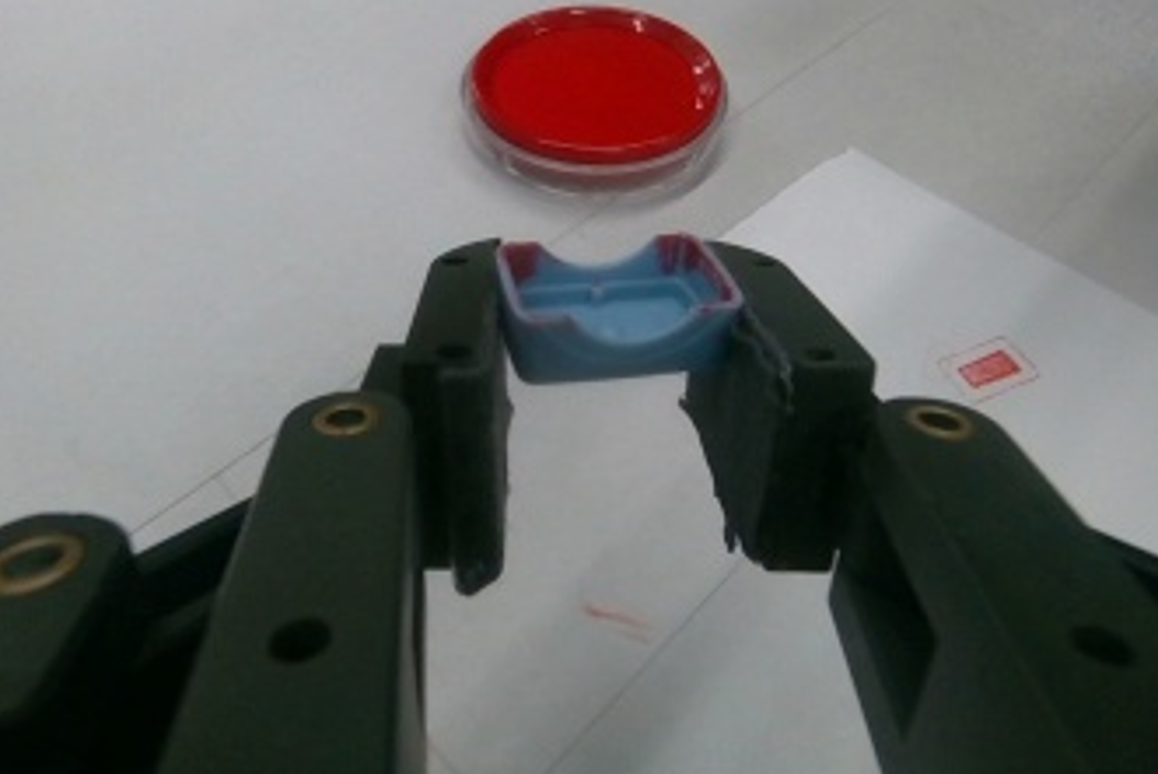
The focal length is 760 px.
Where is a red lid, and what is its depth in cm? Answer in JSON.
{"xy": [596, 82], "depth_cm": 22.8}
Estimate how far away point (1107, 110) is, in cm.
24.4
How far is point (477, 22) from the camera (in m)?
0.269
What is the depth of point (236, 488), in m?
0.162
